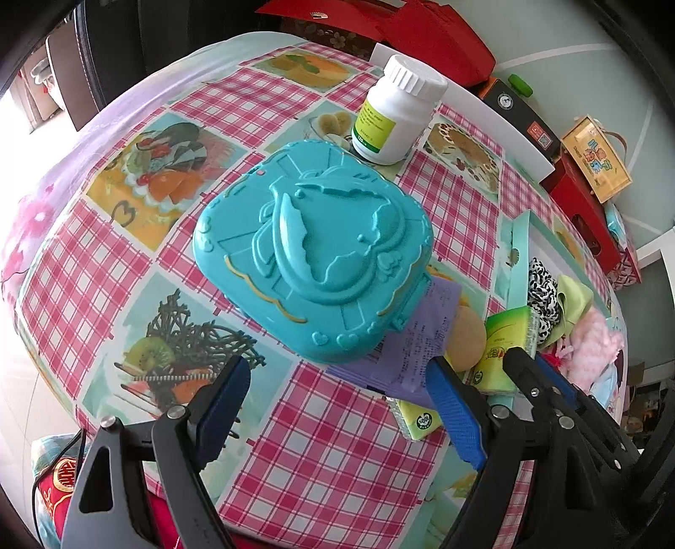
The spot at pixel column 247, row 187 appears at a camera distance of 3.4 in.
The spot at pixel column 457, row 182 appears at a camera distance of 9.8 in.
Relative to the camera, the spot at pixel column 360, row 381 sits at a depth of 4.7 in.
